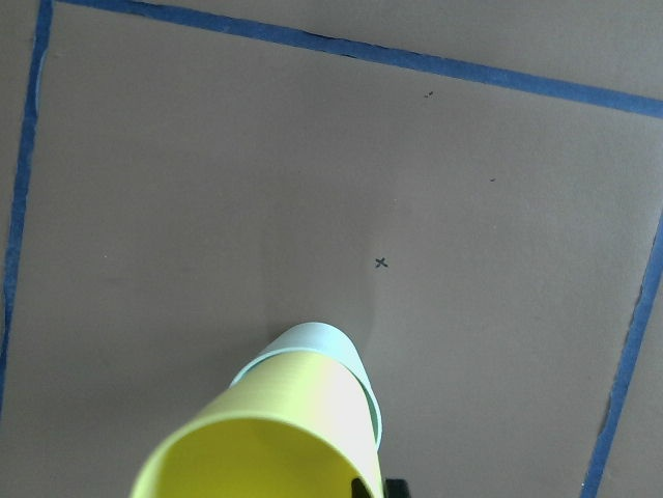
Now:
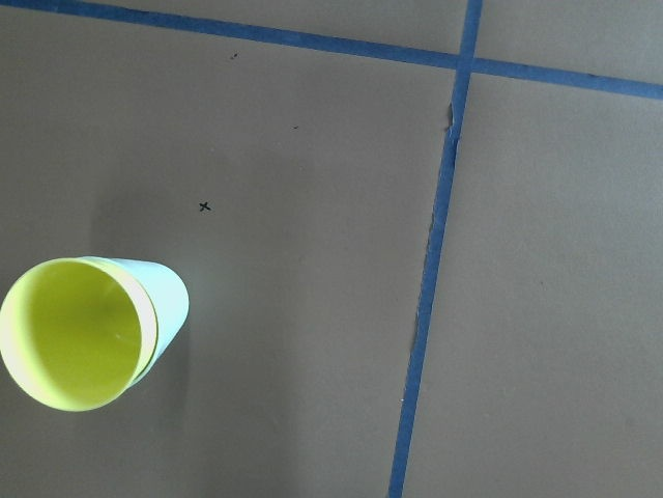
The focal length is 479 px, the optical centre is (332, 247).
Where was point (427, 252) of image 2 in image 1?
[629, 328]
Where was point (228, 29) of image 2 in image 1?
[425, 63]
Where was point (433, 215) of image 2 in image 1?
[641, 287]
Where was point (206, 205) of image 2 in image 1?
[383, 262]
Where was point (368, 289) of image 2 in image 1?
[558, 365]
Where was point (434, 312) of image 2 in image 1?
[630, 394]
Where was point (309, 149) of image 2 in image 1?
[506, 206]
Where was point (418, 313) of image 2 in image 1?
[611, 394]
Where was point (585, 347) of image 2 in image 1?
out of view
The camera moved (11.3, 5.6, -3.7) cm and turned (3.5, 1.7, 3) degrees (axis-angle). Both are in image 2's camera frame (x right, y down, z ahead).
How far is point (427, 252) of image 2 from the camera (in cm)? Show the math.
Same point in image 1: (629, 328)
Lens distortion: small
With the camera's turn undone = (629, 328) rotated by (-3.5, -1.7, -3) degrees = (617, 341)
Parallax in x = 617 − 427 = 190 px
Pixels from centre = 617 − 332 = 285 px
Depth = (focal length × move right − pixels from centre × move ahead) / parallax = (479 × 11.3 − 285 × (-3.7)) / 190 = (5412.7 − (-1054.5)) / 190 = 6467.2 / 190 = 34.0 cm
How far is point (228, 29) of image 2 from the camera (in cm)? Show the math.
Same point in image 1: (425, 63)
Lens distortion: small
With the camera's turn undone = (425, 63) rotated by (-3.5, -1.7, -3) degrees = (400, 93)
Parallax in x = 400 − 228 = 172 px
Pixels from centre = 400 − 332 = 68 px
Depth = (focal length × move right − pixels from centre × move ahead) / parallax = (479 × 11.3 − 68 × (-3.7)) / 172 = (5412.7 − (-251.6)) / 172 = 5664.3 / 172 = 32.9 cm
